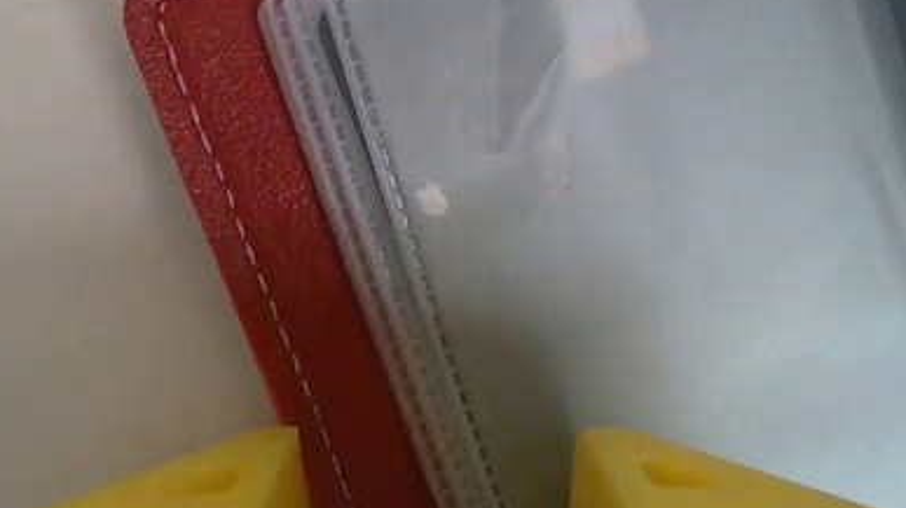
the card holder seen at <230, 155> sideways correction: left by 0.9 inches
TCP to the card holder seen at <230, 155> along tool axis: 0.6 inches
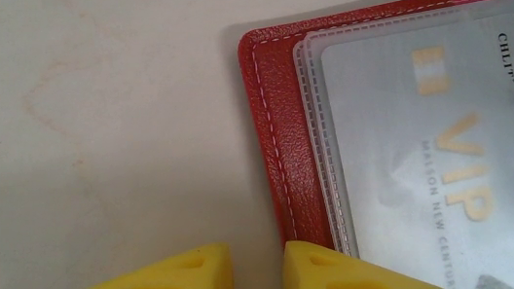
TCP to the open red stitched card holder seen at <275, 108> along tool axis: 0.6 inches
